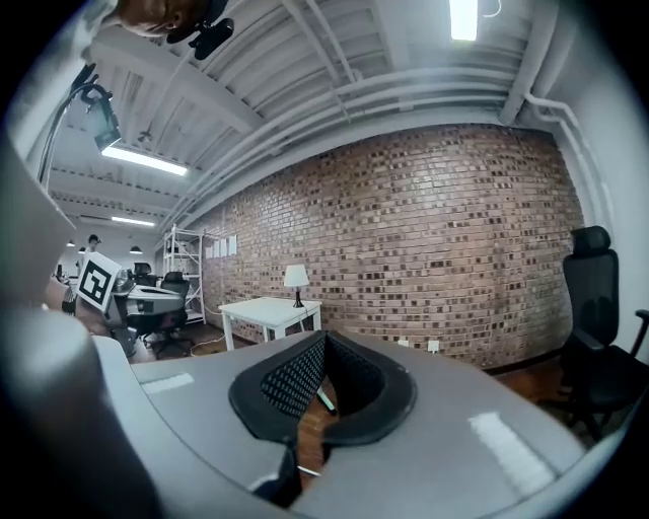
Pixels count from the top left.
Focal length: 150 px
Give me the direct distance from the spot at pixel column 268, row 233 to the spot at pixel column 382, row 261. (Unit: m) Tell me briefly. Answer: About 1.38 m apart.
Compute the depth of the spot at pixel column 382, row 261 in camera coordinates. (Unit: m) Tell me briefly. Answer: It's 1.25 m away.
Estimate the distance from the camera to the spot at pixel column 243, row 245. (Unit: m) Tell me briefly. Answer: About 2.03 m from the camera.
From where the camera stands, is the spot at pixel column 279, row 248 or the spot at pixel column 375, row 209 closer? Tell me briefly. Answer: the spot at pixel column 375, row 209
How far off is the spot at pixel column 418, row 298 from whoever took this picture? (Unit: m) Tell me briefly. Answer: Approximately 1.11 m.
